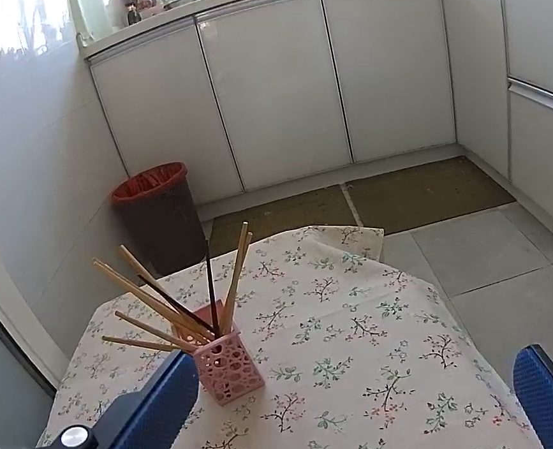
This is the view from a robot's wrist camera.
which is deeper point column 404, row 114 or the chopsticks at pixel column 154, row 301
A. point column 404, row 114
B. the chopsticks at pixel column 154, row 301
Answer:
A. point column 404, row 114
What is the depth value of the pink holder at pixel column 229, row 368?
A. 439 millimeters
B. 297 millimeters
C. 650 millimeters
Answer:
A. 439 millimeters
Could you figure out which of point column 542, row 287 and point column 92, row 179 is farther away?
A. point column 92, row 179
B. point column 542, row 287
Answer:
A. point column 92, row 179
